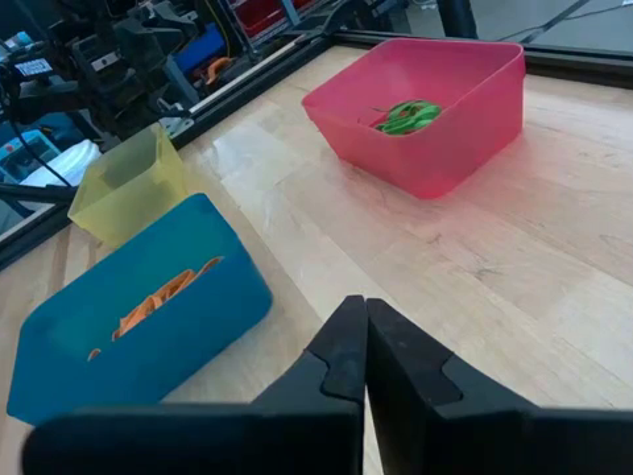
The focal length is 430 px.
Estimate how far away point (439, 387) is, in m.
0.063
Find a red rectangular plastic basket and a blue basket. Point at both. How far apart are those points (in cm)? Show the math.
Red rectangular plastic basket: at (464, 74), depth ≈ 38.5 cm
Blue basket: at (143, 364), depth ≈ 28.5 cm
Gap across the image ≈ 33.9 cm
Depth gap = 38.5 - 28.5 = 10.0 cm
Total distance = √(gap across the image² + depth gap²) = √(33.9² + 10.0²) = 35.3 cm
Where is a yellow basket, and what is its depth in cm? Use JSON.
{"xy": [131, 190], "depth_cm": 49.8}
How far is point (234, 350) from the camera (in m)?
0.318
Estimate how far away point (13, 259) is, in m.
0.679
